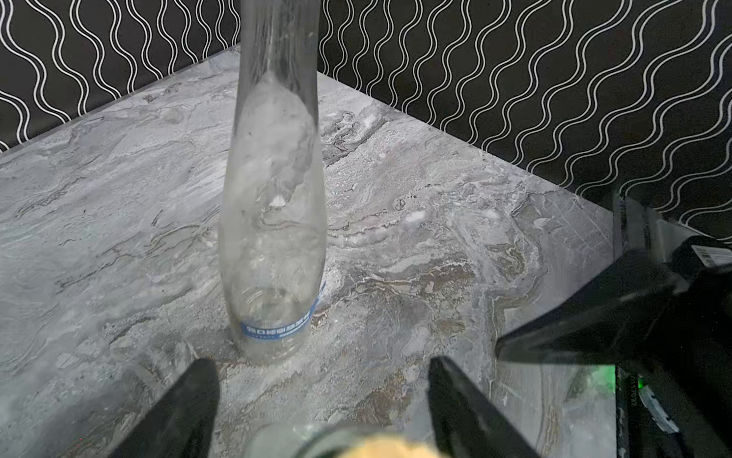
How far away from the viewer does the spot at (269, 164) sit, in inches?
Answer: About 5.8 inches.
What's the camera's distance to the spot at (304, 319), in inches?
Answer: It's about 9.9 inches away.
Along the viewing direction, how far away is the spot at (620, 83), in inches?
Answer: Roughly 18.5 inches.
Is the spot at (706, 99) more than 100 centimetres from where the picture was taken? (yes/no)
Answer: No.
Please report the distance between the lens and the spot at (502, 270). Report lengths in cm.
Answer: About 43.3 centimetres from the camera.
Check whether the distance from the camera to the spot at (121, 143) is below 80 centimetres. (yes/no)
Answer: Yes.
